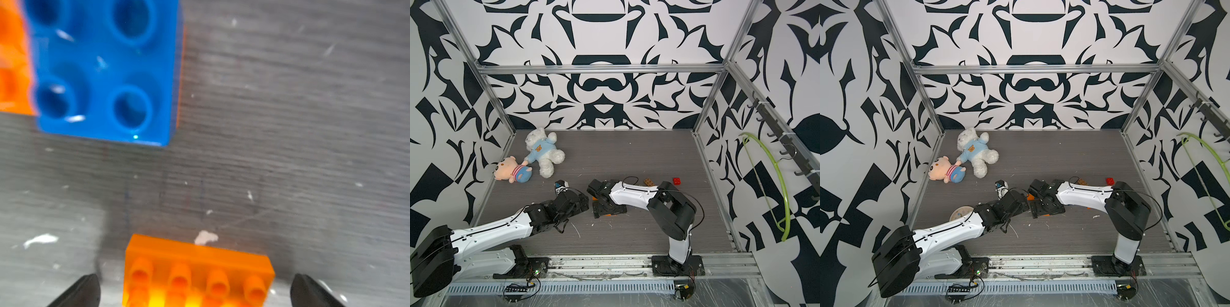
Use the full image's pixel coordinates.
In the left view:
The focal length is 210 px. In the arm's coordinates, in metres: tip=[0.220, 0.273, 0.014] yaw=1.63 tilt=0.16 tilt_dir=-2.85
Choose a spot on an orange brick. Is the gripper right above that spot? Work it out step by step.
Orange brick: at (198, 288)
Spot straight below the gripper: (205, 284)
Gap right in the picture: about -0.002 m
Gap up in the picture: about 0.006 m
Picture right, in the arm's axes = (cos(yaw), sin(yaw)) = (cos(1.63), sin(1.63)) = (-0.059, 0.998)
Picture up, in the arm's axes = (-sin(yaw), cos(yaw)) = (-0.998, -0.059)
Move = gap right * picture right + gap up * picture up = -0.002 * (-0.059, 0.998) + 0.006 * (-0.998, -0.059) = (-0.006, -0.002) m
New position = tip + move = (0.220, 0.273) + (-0.006, -0.002) = (0.214, 0.271) m
Length of the move = sqrt((-0.006)^2 + (-0.002)^2) = 0.006 m
Lined up (within 0.02 m)? 0.006 < 0.02, so yes
